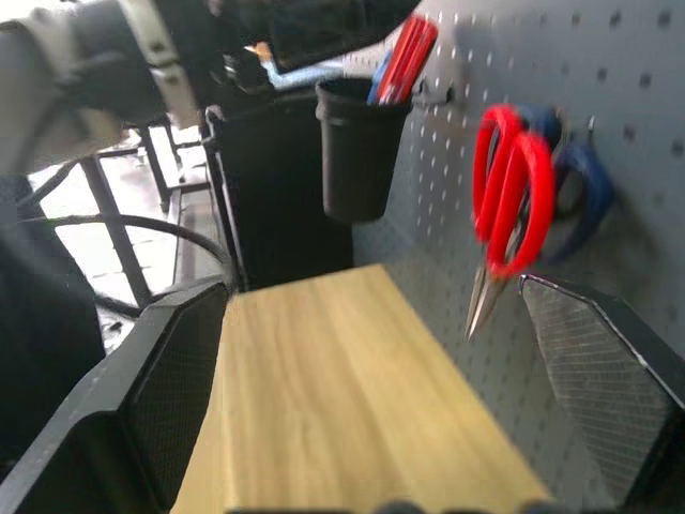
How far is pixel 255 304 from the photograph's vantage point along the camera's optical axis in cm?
53.6

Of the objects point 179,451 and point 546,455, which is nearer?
point 179,451

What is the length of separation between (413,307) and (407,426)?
6.70 inches

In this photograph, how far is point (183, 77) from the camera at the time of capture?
0.638ft

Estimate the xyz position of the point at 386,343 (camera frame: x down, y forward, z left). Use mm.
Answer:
(93, 461, -53)

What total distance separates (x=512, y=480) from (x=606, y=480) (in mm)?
296

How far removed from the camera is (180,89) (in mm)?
197

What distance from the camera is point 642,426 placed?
6.5 centimetres

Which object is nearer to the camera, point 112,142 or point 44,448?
point 44,448

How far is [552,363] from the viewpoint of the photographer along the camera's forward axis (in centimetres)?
9.3

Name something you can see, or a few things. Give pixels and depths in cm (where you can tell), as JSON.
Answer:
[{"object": "black cup", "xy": [363, 144]}, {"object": "screwdrivers", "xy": [406, 56], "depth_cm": 31.0}]

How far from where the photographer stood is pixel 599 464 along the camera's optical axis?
7.6cm

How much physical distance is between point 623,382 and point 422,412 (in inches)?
13.30

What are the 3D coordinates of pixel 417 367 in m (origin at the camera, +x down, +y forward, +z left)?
(0.112, 0.428, -0.081)

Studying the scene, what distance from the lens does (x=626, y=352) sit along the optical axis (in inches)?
2.69

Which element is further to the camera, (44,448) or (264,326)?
(264,326)

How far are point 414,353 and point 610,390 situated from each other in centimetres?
38.1

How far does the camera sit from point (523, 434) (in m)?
0.34
